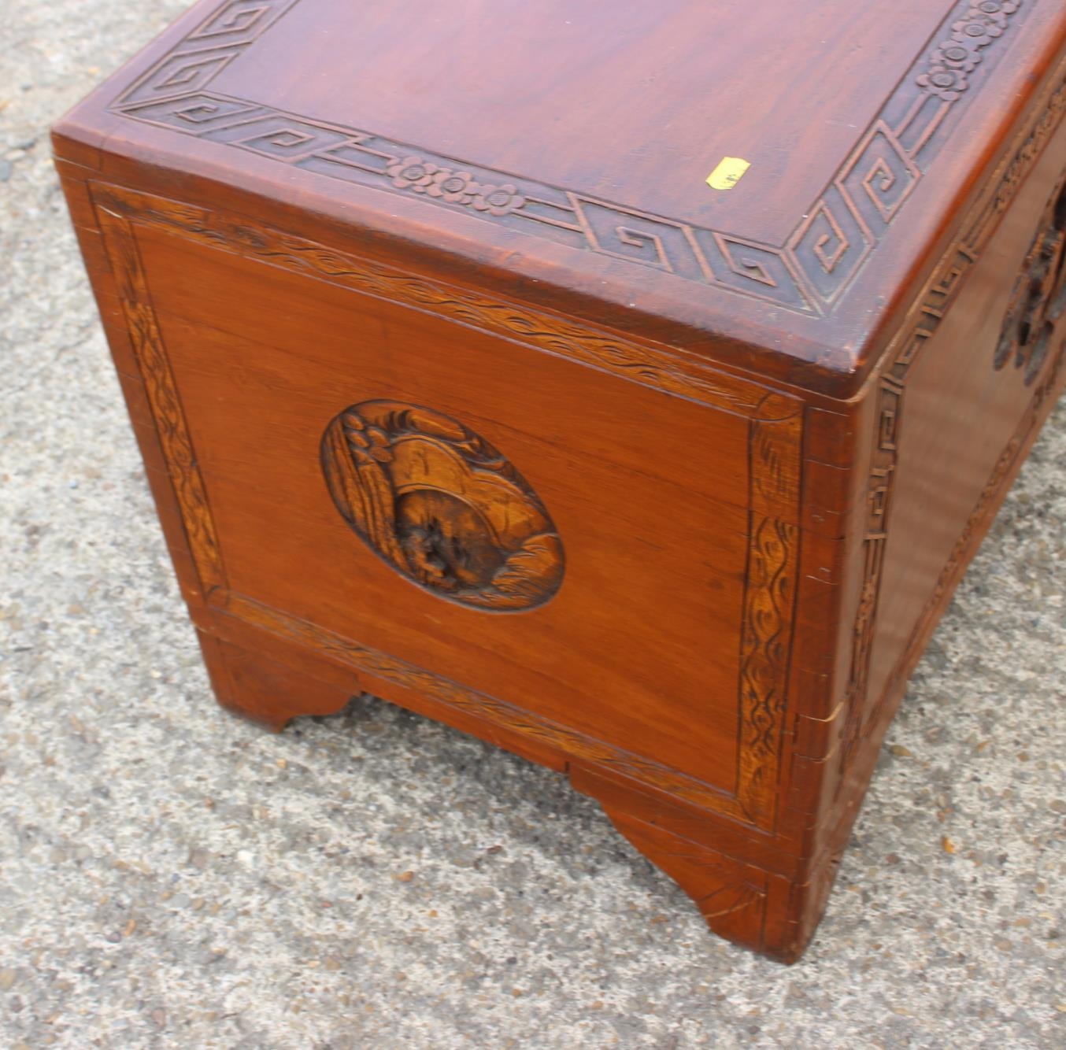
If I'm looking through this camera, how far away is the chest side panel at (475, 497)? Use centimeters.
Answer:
113.1
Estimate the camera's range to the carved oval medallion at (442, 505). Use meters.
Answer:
1.152
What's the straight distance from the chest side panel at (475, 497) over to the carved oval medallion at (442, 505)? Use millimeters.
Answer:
28
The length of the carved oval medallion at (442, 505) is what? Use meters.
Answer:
0.142
